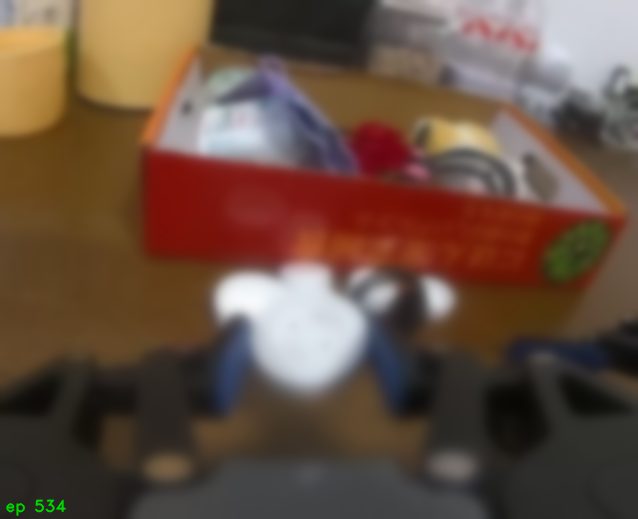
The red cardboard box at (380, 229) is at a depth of 274 millimeters.
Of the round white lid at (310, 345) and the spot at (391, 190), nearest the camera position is the round white lid at (310, 345).
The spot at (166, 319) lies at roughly 239 millimeters from the camera.
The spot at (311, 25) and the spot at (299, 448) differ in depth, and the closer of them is the spot at (299, 448).
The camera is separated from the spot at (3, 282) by 226 millimeters.
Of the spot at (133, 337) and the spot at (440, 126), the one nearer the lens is the spot at (133, 337).
